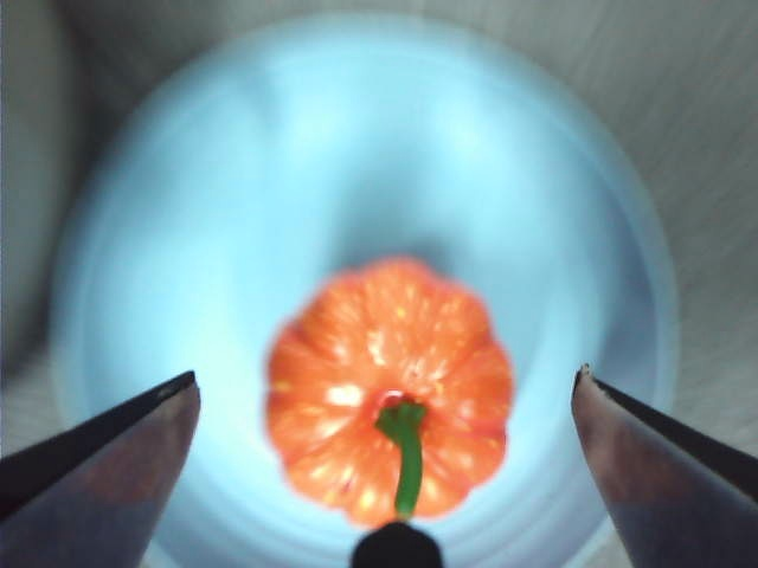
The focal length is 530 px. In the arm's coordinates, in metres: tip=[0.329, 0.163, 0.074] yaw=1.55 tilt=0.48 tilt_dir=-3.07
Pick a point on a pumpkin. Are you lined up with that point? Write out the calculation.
Pumpkin: pixel (387, 405)
Spot straight below the gripper: (389, 382)
Gap right in the picture ≈ -0.001 m
Gap up in the picture ≈ -0.006 m
Picture right, in the arm's axes = (cos(yaw), sin(yaw)) = (cos(1.55), sin(1.55)) = (0.021, 1.000)
Picture up, in the arm's axes = (-sin(yaw), cos(yaw)) = (-1.000, 0.021)
Move = gap right × picture right + gap up × picture up = -0.001 × (0.021, 1.000) + (-0.006) × (-1.000, 0.021) = (0.006, -0.001) m
New position = tip + move = (0.329, 0.163) + (0.006, -0.001) = (0.335, 0.162) m
Distance to move = √(0.006² + (-0.001)²) = 0.006 m
Lined up (within 0.02 m)? 0.006 < 0.02, so yes
